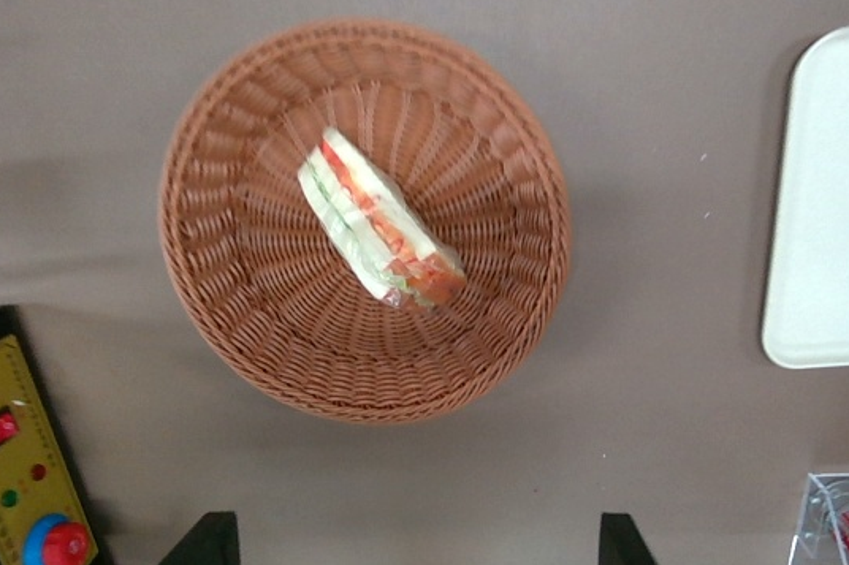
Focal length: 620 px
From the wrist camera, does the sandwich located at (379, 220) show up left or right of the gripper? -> left
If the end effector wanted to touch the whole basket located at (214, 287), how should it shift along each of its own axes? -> left: 18.2 centimetres, up: 3.1 centimetres, forward: 31.7 centimetres
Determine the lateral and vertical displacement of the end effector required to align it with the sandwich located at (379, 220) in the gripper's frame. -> left: 4.3 centimetres, up: 8.0 centimetres
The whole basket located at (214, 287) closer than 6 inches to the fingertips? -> no
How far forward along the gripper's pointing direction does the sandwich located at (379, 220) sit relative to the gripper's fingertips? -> 24.0 centimetres
